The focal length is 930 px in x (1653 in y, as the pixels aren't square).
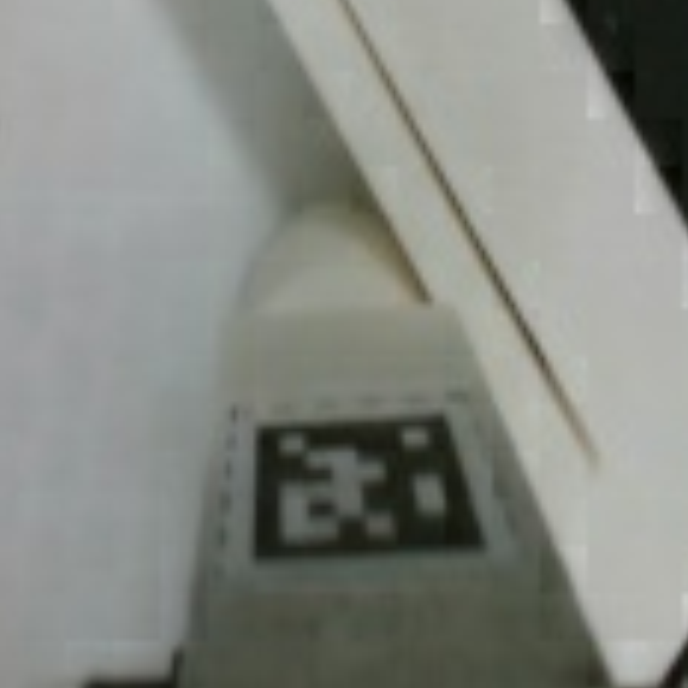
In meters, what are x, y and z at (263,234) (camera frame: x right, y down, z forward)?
(-0.013, -0.010, 0.154)

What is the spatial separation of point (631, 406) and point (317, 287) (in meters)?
0.045

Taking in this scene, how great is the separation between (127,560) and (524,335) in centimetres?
7.3

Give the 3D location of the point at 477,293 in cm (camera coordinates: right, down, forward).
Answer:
(1.8, -0.4, 12.9)

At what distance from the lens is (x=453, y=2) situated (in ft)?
0.401

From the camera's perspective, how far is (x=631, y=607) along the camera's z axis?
13.7 cm

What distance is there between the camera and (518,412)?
132 millimetres

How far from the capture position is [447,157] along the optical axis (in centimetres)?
12.6

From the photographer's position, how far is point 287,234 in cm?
14.9

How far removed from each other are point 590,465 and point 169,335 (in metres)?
0.069

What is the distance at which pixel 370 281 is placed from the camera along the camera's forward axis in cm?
13.1

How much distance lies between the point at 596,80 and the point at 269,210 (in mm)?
55

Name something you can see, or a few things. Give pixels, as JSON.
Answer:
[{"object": "leg", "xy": [364, 548]}]

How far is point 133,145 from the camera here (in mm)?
151

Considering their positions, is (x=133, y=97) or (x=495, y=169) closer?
(x=495, y=169)

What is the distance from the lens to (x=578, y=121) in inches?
4.93

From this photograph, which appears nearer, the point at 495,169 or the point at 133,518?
the point at 495,169

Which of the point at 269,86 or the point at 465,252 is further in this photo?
the point at 269,86
